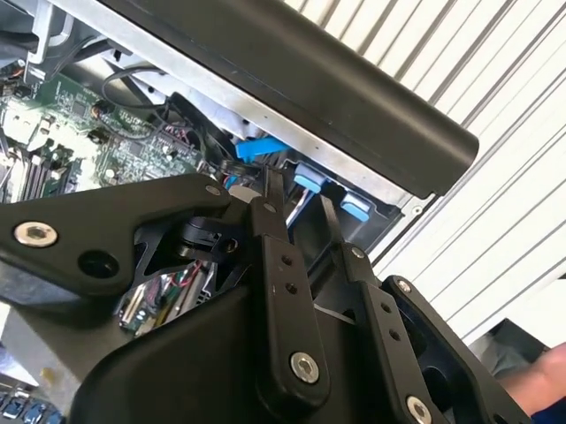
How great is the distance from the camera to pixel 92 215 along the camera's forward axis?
0.078 m

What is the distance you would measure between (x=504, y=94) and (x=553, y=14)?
6.3 centimetres

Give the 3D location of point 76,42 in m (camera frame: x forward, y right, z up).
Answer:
(0.192, -0.114, 0.093)

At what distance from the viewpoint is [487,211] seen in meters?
0.359

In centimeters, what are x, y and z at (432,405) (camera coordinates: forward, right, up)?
(7.0, 3.0, -3.9)

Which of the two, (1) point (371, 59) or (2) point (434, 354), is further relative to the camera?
(1) point (371, 59)

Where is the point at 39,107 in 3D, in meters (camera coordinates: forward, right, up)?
(0.324, -0.226, 0.097)

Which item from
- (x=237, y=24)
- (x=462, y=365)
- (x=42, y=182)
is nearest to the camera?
(x=462, y=365)

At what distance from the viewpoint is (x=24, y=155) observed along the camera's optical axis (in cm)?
34.6

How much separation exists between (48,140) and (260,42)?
0.291m

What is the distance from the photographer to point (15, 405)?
1.181ft

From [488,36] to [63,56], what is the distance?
307 millimetres

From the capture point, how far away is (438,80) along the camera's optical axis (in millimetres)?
302

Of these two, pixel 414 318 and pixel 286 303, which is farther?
pixel 414 318

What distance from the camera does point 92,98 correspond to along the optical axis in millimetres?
315

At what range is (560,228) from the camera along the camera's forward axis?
14.25 inches

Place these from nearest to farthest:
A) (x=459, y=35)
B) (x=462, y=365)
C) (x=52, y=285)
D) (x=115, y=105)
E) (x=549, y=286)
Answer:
(x=52, y=285), (x=462, y=365), (x=459, y=35), (x=115, y=105), (x=549, y=286)

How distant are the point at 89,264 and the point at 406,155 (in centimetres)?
14.1

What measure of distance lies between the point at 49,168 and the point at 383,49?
1.065 ft

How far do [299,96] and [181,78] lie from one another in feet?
0.174

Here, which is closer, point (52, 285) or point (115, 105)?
point (52, 285)

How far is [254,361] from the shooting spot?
2.74 inches

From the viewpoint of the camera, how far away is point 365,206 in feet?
0.636
